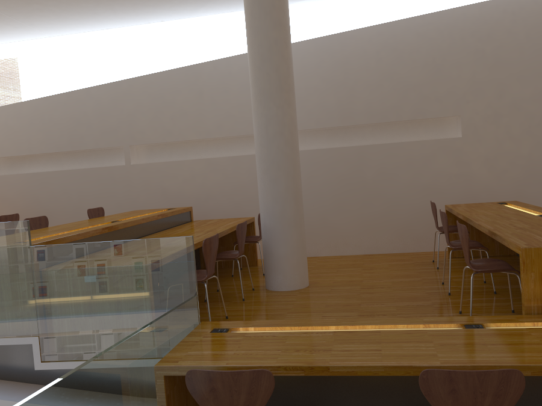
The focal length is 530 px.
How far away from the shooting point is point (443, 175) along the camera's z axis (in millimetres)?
6552

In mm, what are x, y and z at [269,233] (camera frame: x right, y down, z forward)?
(-14, 287, 5082)

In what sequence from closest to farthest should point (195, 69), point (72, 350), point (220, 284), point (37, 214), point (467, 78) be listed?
point (72, 350), point (220, 284), point (467, 78), point (195, 69), point (37, 214)

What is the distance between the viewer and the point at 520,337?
8.66 ft

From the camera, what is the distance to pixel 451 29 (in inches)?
253

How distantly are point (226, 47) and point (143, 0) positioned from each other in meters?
1.22

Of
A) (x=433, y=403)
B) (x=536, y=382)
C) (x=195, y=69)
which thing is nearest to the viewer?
(x=433, y=403)

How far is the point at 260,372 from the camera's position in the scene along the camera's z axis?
222cm

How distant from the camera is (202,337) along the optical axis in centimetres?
302

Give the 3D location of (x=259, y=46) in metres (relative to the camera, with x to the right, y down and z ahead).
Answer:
(-0.11, -1.45, 4.95)

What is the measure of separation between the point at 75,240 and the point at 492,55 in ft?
16.9

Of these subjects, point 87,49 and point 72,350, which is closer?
point 72,350

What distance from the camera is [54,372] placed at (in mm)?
3759

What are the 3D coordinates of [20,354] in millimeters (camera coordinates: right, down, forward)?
(-1775, 1077, 3776)

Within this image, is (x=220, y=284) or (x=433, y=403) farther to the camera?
(x=220, y=284)

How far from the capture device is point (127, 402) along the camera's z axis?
2.51 meters

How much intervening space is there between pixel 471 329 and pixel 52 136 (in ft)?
21.1

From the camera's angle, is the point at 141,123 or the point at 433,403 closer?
the point at 433,403

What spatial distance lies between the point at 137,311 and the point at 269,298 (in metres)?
1.64

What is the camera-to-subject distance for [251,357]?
264 cm

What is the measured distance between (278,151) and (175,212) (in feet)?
5.47

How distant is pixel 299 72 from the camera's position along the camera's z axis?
22.3 ft

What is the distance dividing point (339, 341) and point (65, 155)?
611cm
